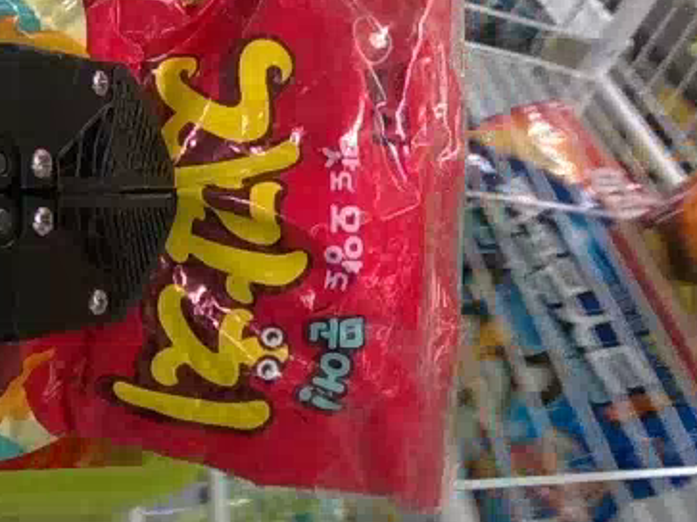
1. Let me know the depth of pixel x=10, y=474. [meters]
0.238 meters
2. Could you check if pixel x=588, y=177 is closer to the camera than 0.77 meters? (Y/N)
Y
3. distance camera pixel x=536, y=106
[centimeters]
53.6 centimeters
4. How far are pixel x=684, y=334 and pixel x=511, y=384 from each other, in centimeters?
11.1 centimeters
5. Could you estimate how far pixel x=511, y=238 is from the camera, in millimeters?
473 millimeters
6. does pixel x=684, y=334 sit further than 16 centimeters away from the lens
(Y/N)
Y
